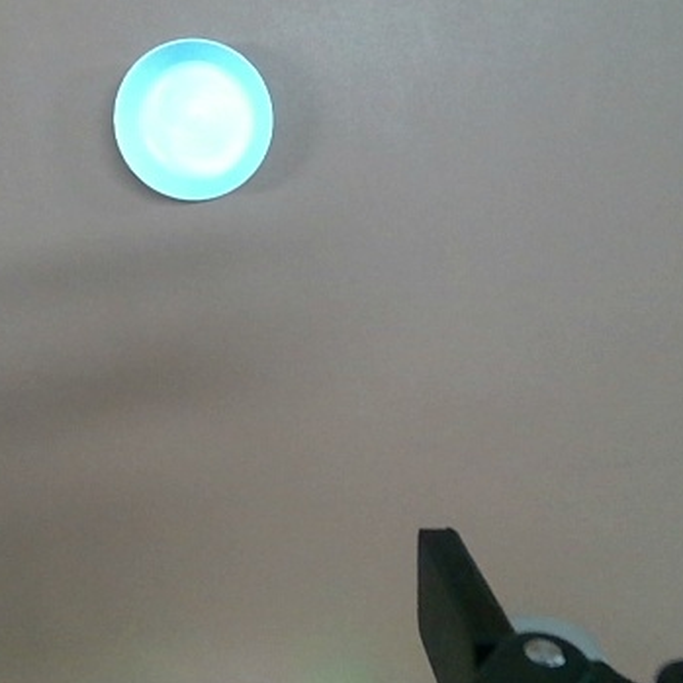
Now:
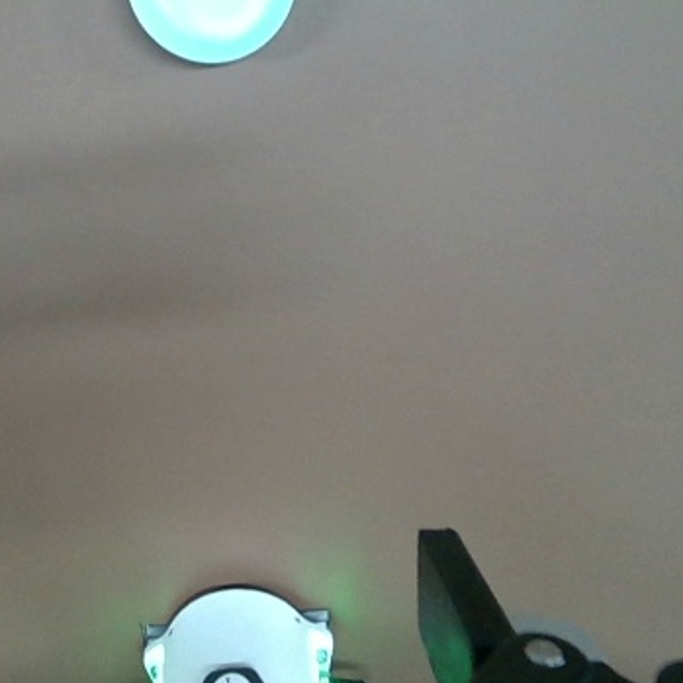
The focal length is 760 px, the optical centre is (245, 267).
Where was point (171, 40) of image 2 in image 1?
[159, 180]
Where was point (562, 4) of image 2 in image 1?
[523, 134]
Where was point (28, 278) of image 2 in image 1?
[26, 407]
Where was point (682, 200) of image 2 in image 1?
[656, 311]
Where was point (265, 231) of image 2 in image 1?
[254, 355]
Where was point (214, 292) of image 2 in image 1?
[206, 415]
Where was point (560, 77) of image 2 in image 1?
[527, 200]
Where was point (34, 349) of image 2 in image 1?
[31, 476]
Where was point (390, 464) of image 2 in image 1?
[390, 585]
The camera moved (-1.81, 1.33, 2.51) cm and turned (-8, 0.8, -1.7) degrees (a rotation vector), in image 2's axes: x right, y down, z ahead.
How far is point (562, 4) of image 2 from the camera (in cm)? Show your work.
In image 1: (523, 134)
Lens distortion: small
With the camera's turn undone = (523, 134) rotated by (8, -0.8, 1.7) degrees = (526, 31)
Disparity in x = 526 - 562 = -36 px
Pixels from centre = 526 - 245 = 281 px
Depth = (focal length * move right - pixels from centre * move ahead) / disparity = (760 * (-1.81) - 281 * 2.51) / (-36) = (-1375.6 - 705.31) / (-36) = -2080.91 / (-36) = 57.8 cm
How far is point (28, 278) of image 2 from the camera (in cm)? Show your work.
In image 1: (26, 407)
Lens distortion: small
With the camera's turn undone = (26, 407) rotated by (8, -0.8, 1.7) degrees = (15, 293)
Disparity in y = 293 - 278 = 15 px
Pixels from centre = 293 - 267 = 26 px
Depth = (focal length * move down - pixels from centre * move ahead) / disparity = (760 * 1.33 - 26 * 2.51) / 15 = (1010.8 - 65.26) / 15 = 945.54 / 15 = 63.0 cm
